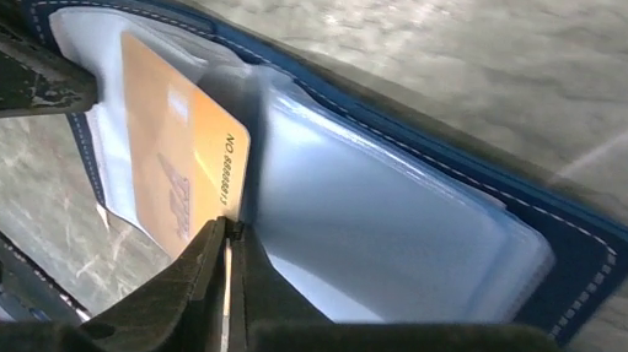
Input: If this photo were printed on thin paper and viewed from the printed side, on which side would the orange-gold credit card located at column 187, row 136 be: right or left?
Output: left
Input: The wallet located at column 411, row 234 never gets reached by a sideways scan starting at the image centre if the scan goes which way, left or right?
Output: left
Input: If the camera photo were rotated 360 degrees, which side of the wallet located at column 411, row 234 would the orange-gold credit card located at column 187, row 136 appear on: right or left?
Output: left
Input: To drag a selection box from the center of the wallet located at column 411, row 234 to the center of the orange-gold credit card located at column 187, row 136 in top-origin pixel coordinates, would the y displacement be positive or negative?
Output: negative
